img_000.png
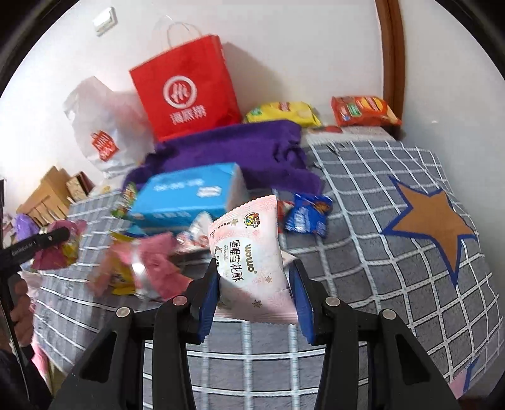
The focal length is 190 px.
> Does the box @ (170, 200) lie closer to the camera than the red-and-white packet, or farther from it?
Farther
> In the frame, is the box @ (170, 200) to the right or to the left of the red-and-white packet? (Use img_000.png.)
Left
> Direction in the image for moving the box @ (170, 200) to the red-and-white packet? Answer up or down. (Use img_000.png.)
Down
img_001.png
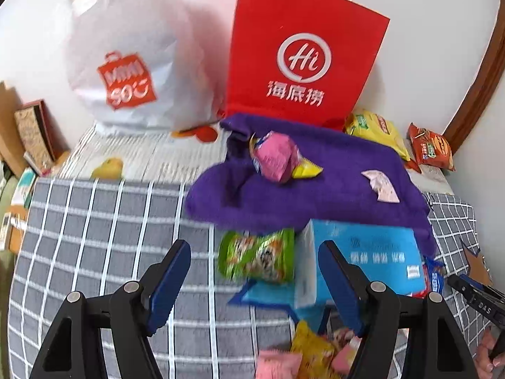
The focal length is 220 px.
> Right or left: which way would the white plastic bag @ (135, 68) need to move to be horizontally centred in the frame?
Right
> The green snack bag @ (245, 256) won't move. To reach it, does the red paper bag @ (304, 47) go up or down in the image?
Down
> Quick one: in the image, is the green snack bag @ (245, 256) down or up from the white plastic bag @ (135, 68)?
Down
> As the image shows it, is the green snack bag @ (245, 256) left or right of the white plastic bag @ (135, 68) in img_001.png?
Right
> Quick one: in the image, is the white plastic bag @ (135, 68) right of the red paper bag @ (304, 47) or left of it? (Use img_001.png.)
Left
